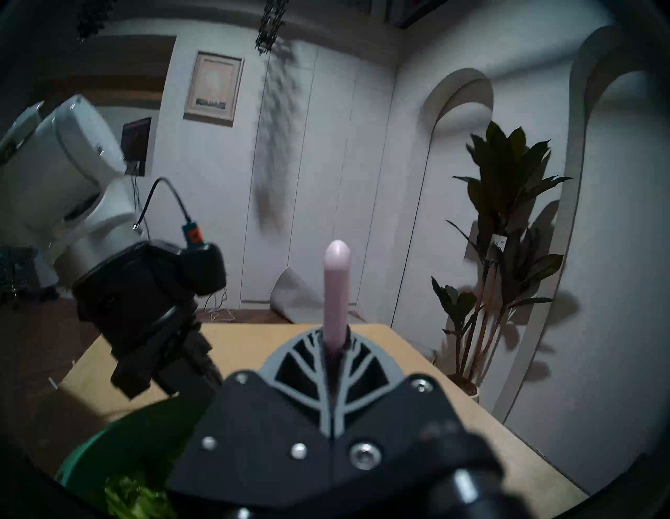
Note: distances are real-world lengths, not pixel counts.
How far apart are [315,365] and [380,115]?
2.723m

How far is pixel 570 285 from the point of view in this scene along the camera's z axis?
108.2 centimetres

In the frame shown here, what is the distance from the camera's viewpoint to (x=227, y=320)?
2.126 m

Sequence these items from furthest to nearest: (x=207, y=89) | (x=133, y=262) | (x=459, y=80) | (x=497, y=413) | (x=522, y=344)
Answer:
(x=207, y=89) → (x=459, y=80) → (x=497, y=413) → (x=522, y=344) → (x=133, y=262)

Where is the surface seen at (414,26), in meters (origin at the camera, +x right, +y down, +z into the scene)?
(0.793, -2.220, 2.037)

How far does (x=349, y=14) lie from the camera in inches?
79.40

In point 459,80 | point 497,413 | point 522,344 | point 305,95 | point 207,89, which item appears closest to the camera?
point 522,344

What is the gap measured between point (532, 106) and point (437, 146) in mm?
971

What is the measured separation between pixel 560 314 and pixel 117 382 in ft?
5.342

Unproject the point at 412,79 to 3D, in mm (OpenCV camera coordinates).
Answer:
(724, -1617, 2082)

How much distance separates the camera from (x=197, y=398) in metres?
0.199

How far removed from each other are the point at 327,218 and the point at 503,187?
1.583 meters

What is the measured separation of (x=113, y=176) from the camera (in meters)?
0.164

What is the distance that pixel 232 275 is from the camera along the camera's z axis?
7.420ft

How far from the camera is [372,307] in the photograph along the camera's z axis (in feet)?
8.148

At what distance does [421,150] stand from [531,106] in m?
1.049

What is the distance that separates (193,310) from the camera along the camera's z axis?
7.90 inches

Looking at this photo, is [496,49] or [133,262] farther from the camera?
[496,49]

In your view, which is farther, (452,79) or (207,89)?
(207,89)

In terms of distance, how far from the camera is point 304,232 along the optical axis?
2377mm

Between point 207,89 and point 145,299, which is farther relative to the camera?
point 207,89

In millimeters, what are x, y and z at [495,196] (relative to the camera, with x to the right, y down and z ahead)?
(745, -289, 1085)

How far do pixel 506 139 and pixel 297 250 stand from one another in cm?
182.9
